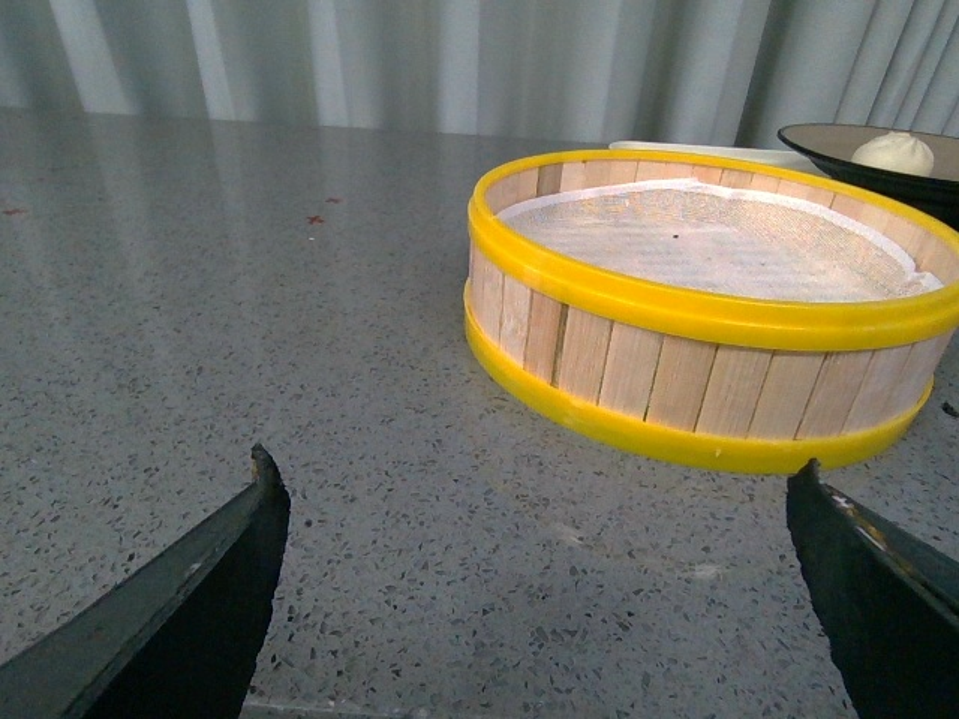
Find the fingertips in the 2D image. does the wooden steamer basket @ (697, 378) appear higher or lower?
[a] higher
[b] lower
[a] higher
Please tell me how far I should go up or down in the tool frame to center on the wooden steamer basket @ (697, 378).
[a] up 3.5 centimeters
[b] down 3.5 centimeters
[b] down 3.5 centimeters
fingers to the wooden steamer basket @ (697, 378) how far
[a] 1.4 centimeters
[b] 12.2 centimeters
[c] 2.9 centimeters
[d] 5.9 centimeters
[b] 12.2 centimeters
